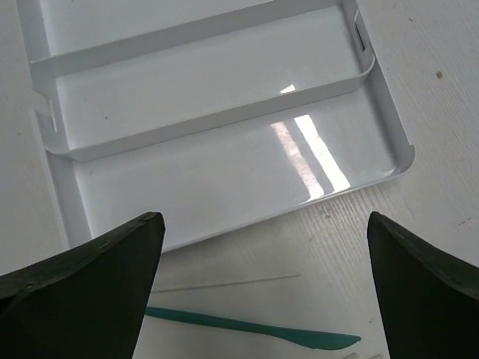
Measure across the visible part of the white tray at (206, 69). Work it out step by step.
Real span ≈ 27.2 cm
Edge pixels: (48, 99), (370, 47)
Span in the image = sqrt((370 - 48)^2 + (99 - 47)^2) = 326 px
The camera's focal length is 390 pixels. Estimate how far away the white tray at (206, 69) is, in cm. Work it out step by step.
Distance from the camera = focal length * real span / span in the image = 390 * 27.2 / 326 = 32.5 cm
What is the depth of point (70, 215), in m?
0.304
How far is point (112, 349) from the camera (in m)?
0.108
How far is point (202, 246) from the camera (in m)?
0.321
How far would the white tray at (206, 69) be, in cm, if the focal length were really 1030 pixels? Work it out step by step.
Distance from the camera = focal length * real span / span in the image = 1030 * 27.2 / 326 = 85.9 cm
